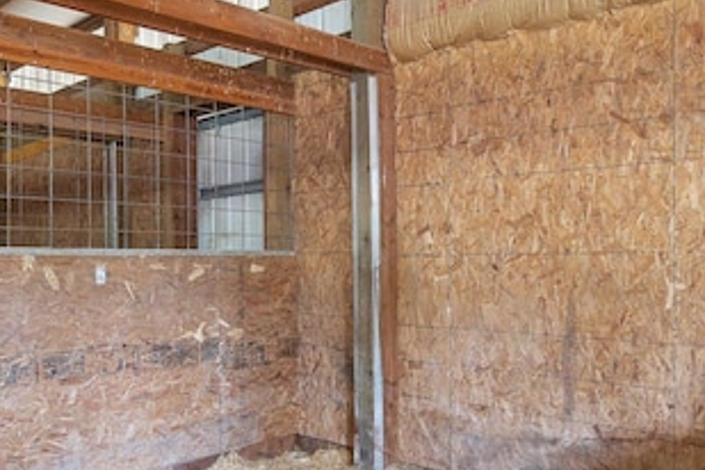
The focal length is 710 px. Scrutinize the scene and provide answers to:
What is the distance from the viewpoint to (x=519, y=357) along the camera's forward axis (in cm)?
296

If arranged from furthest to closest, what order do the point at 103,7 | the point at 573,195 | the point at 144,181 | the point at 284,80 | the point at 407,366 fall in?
1. the point at 144,181
2. the point at 284,80
3. the point at 407,366
4. the point at 573,195
5. the point at 103,7

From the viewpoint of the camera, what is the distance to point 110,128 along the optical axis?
14.9 feet

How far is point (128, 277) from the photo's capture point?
10.9 ft

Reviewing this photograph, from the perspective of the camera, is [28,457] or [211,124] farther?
[211,124]

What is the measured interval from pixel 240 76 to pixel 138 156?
5.50ft

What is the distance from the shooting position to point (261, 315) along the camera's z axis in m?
3.81

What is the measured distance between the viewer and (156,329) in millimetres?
3394

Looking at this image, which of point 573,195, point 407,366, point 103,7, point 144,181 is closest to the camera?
point 103,7

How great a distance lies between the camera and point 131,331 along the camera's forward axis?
3.32 meters

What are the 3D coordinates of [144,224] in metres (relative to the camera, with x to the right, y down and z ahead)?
(-1.48, -0.07, 5.13)

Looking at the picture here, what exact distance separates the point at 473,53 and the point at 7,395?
245 cm

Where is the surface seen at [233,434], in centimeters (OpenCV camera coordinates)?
(-61, 104, 366)

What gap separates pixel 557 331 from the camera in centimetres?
284

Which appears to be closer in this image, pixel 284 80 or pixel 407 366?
pixel 407 366

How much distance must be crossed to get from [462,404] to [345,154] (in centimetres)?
145

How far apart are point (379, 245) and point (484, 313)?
0.63m

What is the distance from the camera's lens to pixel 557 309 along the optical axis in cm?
284

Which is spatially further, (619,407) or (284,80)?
(284,80)

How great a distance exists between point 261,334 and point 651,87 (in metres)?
2.27

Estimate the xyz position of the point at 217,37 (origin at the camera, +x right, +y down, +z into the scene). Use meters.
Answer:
(-0.50, -0.73, 2.69)

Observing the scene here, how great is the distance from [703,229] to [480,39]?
125 cm

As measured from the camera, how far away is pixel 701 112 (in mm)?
2463
